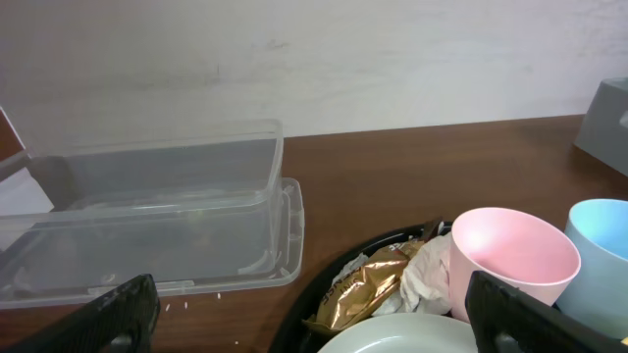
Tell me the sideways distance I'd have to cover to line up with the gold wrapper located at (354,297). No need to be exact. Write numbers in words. right thirty-one millimetres
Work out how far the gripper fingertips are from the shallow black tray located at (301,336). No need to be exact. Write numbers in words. one hundred eighty-four millimetres
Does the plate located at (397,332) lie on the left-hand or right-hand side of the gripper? right
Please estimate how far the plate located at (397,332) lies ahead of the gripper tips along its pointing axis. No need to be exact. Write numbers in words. ninety-two millimetres
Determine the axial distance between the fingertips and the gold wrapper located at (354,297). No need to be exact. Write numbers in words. one hundred nine millimetres
